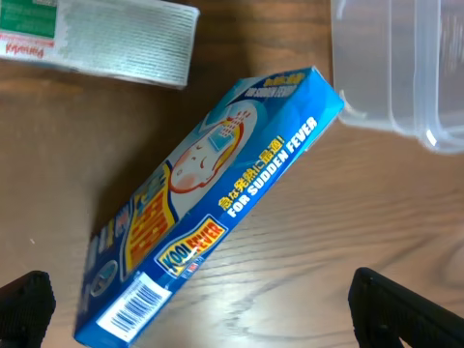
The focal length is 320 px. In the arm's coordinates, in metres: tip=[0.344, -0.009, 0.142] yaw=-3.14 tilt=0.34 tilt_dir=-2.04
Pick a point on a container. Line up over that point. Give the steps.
Container: pixel (418, 46)
Where the gripper would land: (173, 229)
Error right in the image ~ 0.121 m
Error up in the image ~ 0.088 m
Image right, in the arm's axes = (cos(yaw), sin(yaw)) = (cos(-3.14), sin(-3.14)) = (-1.000, -0.002)
Image up, in the arm's axes = (-sin(yaw), cos(yaw)) = (0.002, -1.000)
Move = error right * image right + error up * image up = 0.121 * (-1.000, -0.002) + 0.088 * (0.002, -1.000) = (-0.121, -0.088) m
New position = tip + move = (0.344, -0.009) + (-0.121, -0.088) = (0.223, -0.097) m
Distance to move = sqrt((-0.121)**2 + (-0.088)**2) = 0.150 m
Already lined up (within 0.02 m)? 0.150 >= 0.02, so no
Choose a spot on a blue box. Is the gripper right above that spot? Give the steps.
Blue box: pixel (274, 114)
Where the gripper would land: (173, 229)
Error right in the image ~ 0.046 m
Error up in the image ~ 0.054 m
Image right, in the arm's axes = (cos(yaw), sin(yaw)) = (cos(-3.14), sin(-3.14)) = (-1.000, -0.002)
Image up, in the arm's axes = (-sin(yaw), cos(yaw)) = (0.002, -1.000)
Move = error right * image right + error up * image up = 0.046 * (-1.000, -0.002) + 0.054 * (0.002, -1.000) = (-0.046, -0.054) m
New position = tip + move = (0.344, -0.009) + (-0.046, -0.054) = (0.298, -0.063) m
Distance to move = sqrt((-0.046)**2 + (-0.054)**2) = 0.071 m
Lined up (within 0.02 m)? 0.071 >= 0.02, so no
